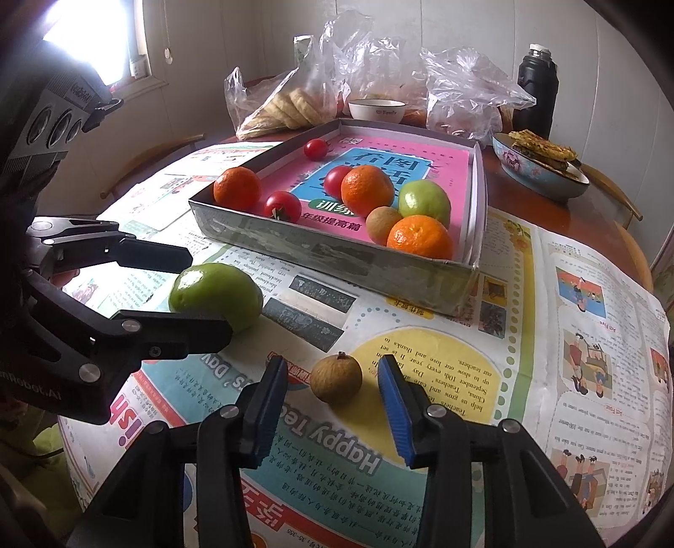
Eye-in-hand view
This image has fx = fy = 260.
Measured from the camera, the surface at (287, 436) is 106 mm away.
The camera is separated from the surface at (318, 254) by 157 mm.
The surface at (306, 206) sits 216 mm from the camera.
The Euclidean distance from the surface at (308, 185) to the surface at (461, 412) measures 234 mm.
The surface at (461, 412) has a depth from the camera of 108 mm.
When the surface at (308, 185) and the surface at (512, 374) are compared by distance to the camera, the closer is the surface at (512, 374).
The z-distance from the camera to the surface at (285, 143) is 276 mm.
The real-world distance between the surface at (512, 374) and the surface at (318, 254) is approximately 137 mm.
